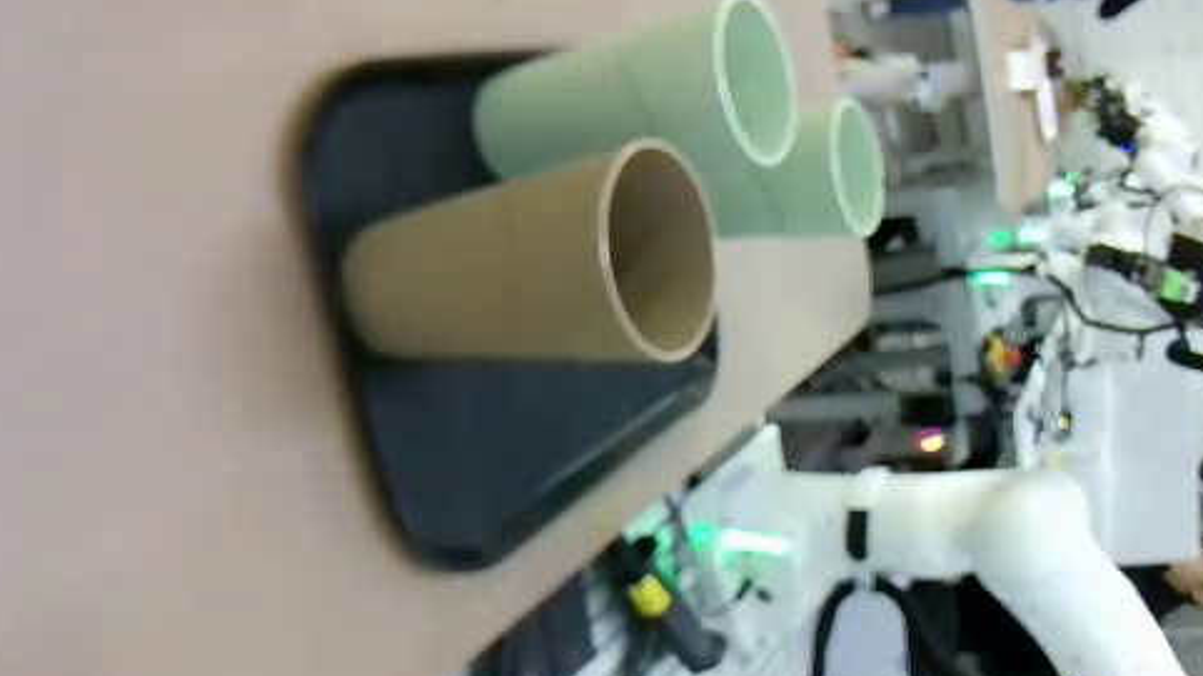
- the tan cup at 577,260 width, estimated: 72 mm
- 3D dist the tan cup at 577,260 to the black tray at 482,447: 194 mm
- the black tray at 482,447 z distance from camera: 475 mm
